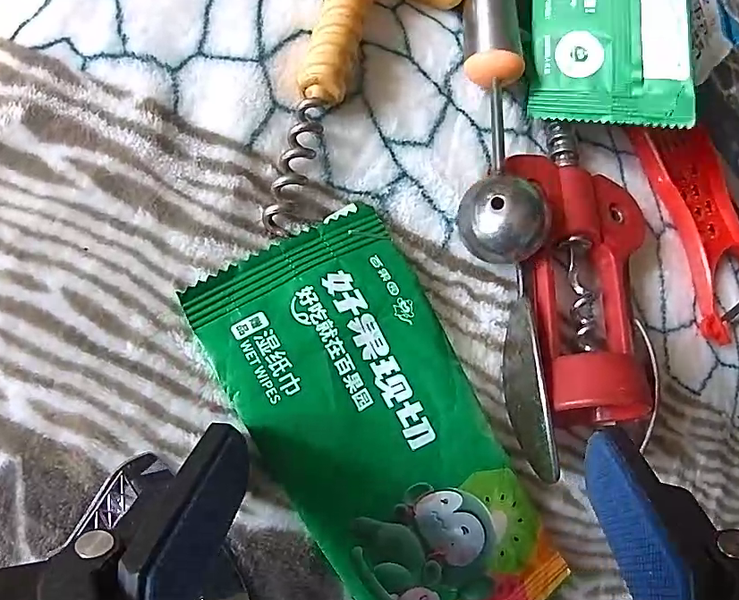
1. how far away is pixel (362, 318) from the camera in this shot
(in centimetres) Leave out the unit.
13.7
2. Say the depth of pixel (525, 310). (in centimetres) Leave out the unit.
15.2
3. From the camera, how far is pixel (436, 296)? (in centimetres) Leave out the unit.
15.4
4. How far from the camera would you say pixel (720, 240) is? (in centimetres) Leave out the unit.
21.0
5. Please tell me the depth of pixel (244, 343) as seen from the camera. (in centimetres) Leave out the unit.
12.6
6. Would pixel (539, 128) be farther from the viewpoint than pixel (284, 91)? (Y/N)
Y
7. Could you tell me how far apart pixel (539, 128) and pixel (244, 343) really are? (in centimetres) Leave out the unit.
13.0
